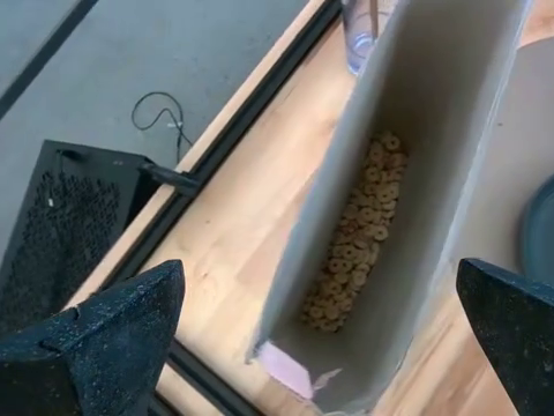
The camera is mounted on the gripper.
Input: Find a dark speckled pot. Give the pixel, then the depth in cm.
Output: can't see any dark speckled pot
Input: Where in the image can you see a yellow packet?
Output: not in view
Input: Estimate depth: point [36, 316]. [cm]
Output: 73.6
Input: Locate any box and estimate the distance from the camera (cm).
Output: [399, 173], 36.7 cm
